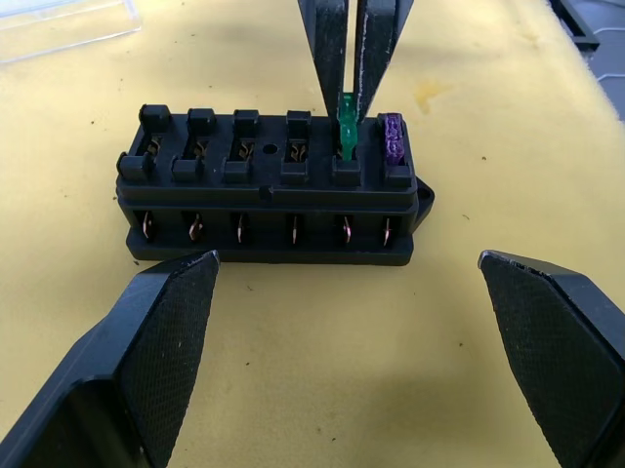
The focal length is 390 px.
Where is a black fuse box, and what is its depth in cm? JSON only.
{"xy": [255, 187], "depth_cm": 10.9}
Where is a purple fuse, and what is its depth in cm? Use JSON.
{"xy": [394, 136], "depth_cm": 11.6}
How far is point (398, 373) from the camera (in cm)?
10.3
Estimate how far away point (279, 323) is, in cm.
11.4
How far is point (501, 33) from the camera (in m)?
0.200
